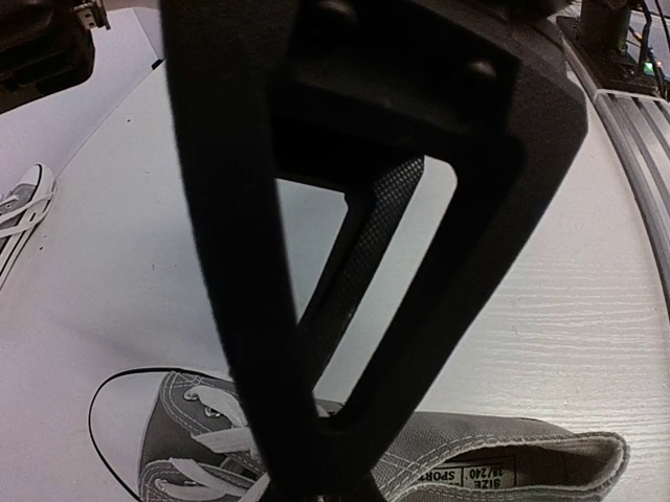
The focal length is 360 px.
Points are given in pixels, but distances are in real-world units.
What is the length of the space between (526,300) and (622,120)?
0.716 ft

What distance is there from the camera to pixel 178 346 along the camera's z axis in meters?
0.218

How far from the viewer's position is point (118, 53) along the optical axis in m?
0.572

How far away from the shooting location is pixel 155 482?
0.126 m

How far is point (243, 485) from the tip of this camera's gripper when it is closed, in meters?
0.055

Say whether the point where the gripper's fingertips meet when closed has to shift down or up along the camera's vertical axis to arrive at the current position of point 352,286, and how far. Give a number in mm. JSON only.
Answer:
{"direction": "up", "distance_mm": 41}

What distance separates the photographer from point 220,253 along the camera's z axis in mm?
40

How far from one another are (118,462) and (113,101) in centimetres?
67.8

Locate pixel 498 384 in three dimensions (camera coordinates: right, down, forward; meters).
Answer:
(0.089, 0.072, 0.159)

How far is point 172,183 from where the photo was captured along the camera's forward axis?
0.332 meters

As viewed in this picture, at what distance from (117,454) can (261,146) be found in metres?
0.186

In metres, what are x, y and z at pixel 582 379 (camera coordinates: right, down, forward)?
(0.136, 0.072, 0.146)

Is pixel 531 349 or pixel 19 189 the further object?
pixel 19 189

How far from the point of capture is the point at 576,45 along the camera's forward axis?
0.312 metres

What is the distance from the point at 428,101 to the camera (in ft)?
0.146

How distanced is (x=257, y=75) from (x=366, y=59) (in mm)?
16

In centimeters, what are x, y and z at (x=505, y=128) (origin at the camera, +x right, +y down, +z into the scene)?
(2.5, -1.6, 4.3)

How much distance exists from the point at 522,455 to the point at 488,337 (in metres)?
0.069

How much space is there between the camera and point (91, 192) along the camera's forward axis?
0.375 m

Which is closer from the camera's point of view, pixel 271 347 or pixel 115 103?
pixel 271 347

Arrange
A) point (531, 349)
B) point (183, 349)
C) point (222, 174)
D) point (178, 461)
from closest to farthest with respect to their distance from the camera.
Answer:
point (222, 174)
point (178, 461)
point (531, 349)
point (183, 349)

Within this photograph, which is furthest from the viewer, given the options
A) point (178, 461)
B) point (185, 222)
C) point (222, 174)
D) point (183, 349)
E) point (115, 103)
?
point (115, 103)

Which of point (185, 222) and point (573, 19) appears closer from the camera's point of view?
point (185, 222)

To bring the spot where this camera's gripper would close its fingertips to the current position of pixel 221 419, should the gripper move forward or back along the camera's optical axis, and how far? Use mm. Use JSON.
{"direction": "forward", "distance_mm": 38}

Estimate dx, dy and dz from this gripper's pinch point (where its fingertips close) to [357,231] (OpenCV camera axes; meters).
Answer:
(0.008, -0.055, 0.003)

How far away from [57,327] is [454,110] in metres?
0.350

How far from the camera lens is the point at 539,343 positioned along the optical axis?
16.5 cm
